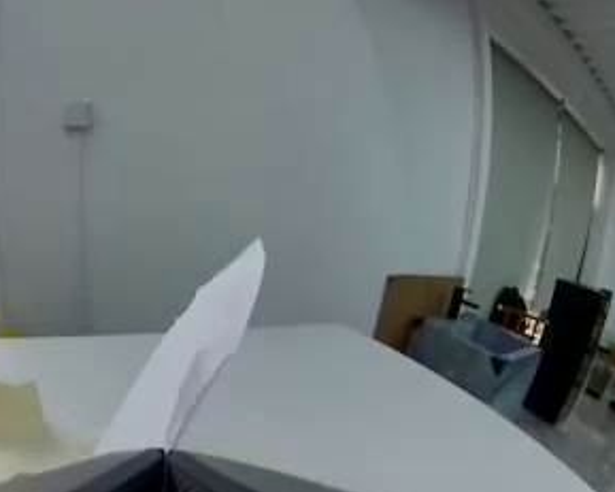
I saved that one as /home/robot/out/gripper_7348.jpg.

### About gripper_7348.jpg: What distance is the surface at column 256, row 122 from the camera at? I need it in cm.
112.8

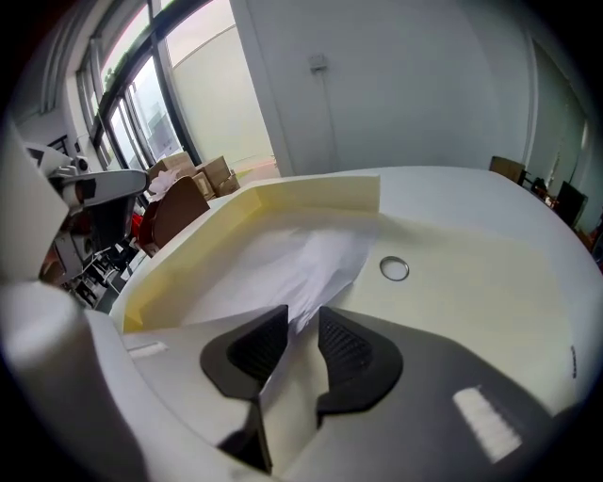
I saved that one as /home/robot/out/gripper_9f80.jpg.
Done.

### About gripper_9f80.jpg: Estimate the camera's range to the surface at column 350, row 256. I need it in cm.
13.9

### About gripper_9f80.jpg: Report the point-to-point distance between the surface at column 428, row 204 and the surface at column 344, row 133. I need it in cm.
76.2

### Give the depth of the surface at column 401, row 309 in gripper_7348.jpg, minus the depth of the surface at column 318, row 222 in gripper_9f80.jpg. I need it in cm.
148.9

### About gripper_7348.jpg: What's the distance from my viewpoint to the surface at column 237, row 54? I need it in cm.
105.4

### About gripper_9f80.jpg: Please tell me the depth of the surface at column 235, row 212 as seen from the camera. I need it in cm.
19.6

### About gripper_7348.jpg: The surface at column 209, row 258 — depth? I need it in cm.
110.3

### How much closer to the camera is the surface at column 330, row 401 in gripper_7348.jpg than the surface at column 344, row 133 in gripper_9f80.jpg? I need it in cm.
27.2

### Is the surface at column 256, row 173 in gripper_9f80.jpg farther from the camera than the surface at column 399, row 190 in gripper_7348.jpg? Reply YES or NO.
NO

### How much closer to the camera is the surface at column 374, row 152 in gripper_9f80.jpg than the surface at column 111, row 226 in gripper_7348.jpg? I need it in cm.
14.9

